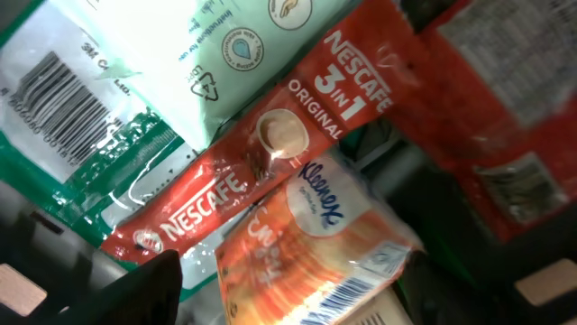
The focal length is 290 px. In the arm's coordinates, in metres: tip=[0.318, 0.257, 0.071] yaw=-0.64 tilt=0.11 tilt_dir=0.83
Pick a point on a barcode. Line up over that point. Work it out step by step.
Barcode: pixel (65, 114)
Spot straight below the gripper: (287, 265)
Error right in the image ≈ -0.089 m
Error up in the image ≈ 0.042 m
Image right, in the arm's axes = (cos(yaw), sin(yaw)) = (cos(-0.64), sin(-0.64)) = (0.802, -0.597)
Image up, in the arm's axes = (-sin(yaw), cos(yaw)) = (0.597, 0.802)
Move = error right × image right + error up × image up = -0.089 × (0.802, -0.597) + 0.042 × (0.597, 0.802) = (-0.046, 0.087) m
Target = tip + move = (0.318, 0.257) + (-0.046, 0.087) = (0.272, 0.344) m
Length of the move = √((-0.046)² + 0.087²) = 0.098 m
Already lined up (within 0.02 m)? 0.098 ≥ 0.02, so no
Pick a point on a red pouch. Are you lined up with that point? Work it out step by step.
Red pouch: pixel (353, 77)
Spot straight below the gripper: (287, 265)
Error right in the image ≈ 0.020 m
Error up in the image ≈ 0.059 m
Image right, in the arm's axes = (cos(yaw), sin(yaw)) = (cos(-0.64), sin(-0.64)) = (0.802, -0.597)
Image up, in the arm's axes = (-sin(yaw), cos(yaw)) = (0.597, 0.802)
Move = error right × image right + error up × image up = 0.020 × (0.802, -0.597) + 0.059 × (0.597, 0.802) = (0.051, 0.035) m
Target = tip + move = (0.318, 0.257) + (0.051, 0.035) = (0.369, 0.292) m
Length of the move = √(0.051² + 0.035²) = 0.062 m
Lined up (within 0.02 m)? 0.062 ≥ 0.02, so no
